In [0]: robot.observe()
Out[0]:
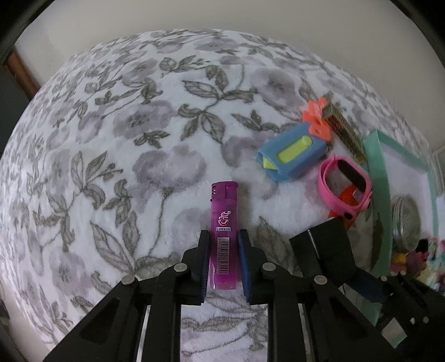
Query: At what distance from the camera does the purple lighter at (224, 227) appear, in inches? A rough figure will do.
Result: 5 inches
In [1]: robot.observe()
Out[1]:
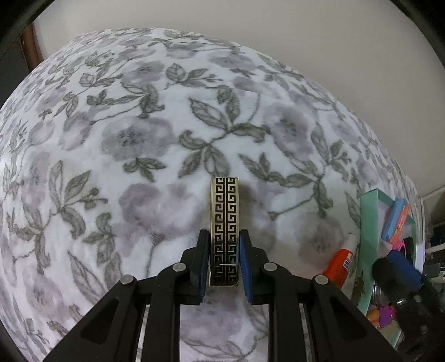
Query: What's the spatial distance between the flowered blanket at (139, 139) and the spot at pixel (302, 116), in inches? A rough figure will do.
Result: 7 inches
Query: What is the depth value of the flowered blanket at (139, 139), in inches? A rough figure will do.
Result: 5 inches
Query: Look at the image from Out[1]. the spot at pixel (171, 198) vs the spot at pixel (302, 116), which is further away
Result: the spot at pixel (302, 116)
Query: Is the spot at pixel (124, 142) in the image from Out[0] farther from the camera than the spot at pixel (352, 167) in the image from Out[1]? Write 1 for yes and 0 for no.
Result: 0
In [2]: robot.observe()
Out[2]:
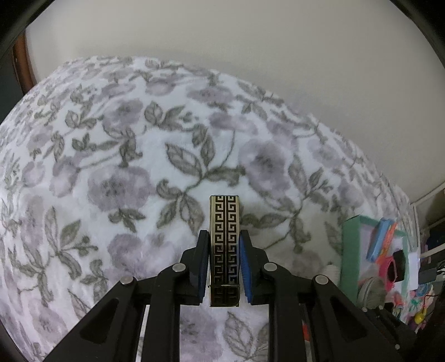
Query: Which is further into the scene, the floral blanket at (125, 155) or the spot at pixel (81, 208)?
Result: the floral blanket at (125, 155)
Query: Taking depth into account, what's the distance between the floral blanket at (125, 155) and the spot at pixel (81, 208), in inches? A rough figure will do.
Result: 3 inches
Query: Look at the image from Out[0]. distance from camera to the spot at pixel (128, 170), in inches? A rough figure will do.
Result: 6 inches
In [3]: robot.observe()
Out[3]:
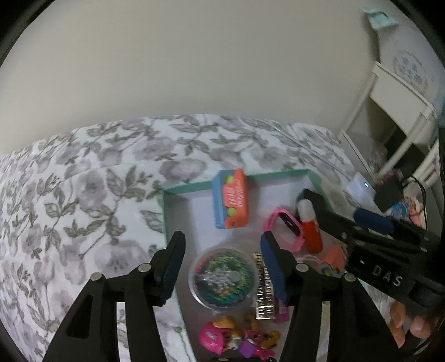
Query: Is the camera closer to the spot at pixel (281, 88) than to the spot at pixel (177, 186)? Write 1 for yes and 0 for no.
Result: 0
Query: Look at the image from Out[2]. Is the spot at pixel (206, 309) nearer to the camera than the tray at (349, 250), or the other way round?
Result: the spot at pixel (206, 309)
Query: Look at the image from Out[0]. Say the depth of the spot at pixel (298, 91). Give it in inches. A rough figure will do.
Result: 7 inches
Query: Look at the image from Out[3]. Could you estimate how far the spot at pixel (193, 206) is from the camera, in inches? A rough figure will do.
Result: 9 inches
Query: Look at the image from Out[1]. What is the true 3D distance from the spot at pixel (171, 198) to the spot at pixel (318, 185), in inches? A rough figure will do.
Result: 6 inches
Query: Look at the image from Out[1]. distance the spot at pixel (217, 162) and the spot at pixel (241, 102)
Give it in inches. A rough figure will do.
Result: 3 inches
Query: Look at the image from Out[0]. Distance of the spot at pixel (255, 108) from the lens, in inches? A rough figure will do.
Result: 7 inches
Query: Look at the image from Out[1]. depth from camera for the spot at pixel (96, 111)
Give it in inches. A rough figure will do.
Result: 5 inches
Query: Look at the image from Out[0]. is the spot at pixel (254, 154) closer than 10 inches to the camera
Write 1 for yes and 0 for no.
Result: 1
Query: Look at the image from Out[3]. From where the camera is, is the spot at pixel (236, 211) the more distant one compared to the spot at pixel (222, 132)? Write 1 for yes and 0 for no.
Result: 0
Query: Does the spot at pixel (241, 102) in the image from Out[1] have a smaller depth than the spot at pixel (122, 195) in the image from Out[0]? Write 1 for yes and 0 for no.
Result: 0
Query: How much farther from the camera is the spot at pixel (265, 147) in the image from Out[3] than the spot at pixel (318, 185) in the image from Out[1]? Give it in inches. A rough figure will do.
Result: 6 inches
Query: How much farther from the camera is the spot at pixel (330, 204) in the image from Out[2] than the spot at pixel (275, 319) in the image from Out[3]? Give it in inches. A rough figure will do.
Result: 2 inches
